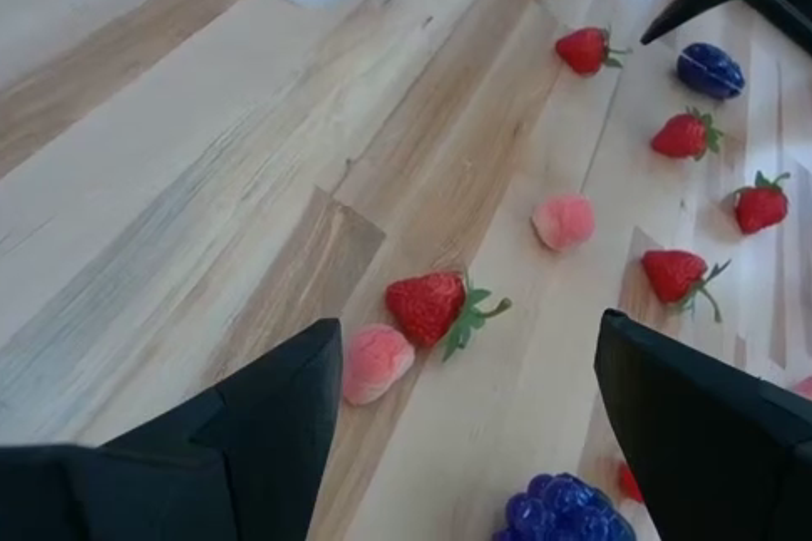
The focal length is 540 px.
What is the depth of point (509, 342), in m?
0.264
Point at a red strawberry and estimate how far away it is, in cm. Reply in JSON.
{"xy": [762, 208], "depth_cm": 38.5}
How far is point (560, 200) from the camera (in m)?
0.298
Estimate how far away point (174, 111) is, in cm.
23.9
